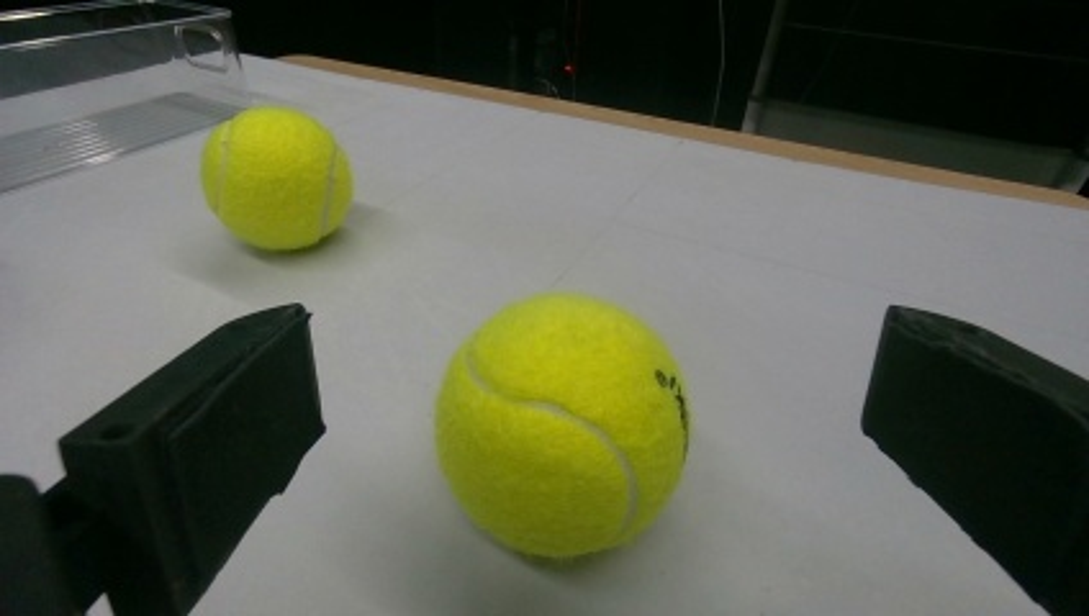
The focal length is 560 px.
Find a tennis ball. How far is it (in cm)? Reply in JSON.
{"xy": [561, 411], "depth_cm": 11.7}
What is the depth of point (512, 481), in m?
0.119
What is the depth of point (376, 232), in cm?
29.0
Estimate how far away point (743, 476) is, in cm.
17.4
